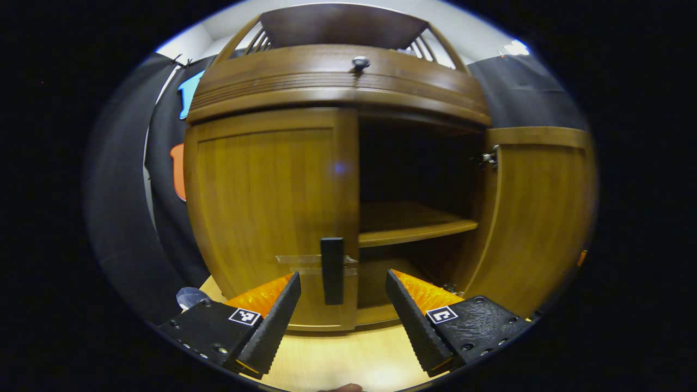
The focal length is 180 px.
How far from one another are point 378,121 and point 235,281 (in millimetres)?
394

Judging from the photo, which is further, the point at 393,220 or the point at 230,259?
the point at 393,220

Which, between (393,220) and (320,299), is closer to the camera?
(320,299)

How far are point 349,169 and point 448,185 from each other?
29.2 cm

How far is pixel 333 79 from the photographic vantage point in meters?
0.186

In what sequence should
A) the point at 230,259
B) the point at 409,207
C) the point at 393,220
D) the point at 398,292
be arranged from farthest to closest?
1. the point at 409,207
2. the point at 393,220
3. the point at 230,259
4. the point at 398,292

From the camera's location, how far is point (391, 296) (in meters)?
0.120

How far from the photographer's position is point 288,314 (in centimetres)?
9.5

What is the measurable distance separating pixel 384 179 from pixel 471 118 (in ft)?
1.210

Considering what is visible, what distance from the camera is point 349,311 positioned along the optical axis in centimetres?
28.6

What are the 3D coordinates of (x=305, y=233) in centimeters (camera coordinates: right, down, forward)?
(-5.9, 5.7, 23.5)

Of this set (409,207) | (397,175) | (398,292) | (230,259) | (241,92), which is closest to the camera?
(398,292)

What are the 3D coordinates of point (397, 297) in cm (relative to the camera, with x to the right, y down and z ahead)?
(3.8, 8.6, 10.9)

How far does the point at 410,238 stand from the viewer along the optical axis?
252mm

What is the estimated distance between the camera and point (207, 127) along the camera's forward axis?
166mm

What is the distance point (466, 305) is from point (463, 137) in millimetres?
372

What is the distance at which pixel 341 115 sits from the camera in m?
0.208

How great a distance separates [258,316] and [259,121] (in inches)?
9.12

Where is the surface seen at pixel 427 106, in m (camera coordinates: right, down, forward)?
(0.121, -0.157, 0.209)

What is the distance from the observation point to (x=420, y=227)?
0.932 ft

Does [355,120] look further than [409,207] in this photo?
No

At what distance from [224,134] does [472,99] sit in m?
0.429

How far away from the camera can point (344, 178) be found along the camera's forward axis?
0.230 metres
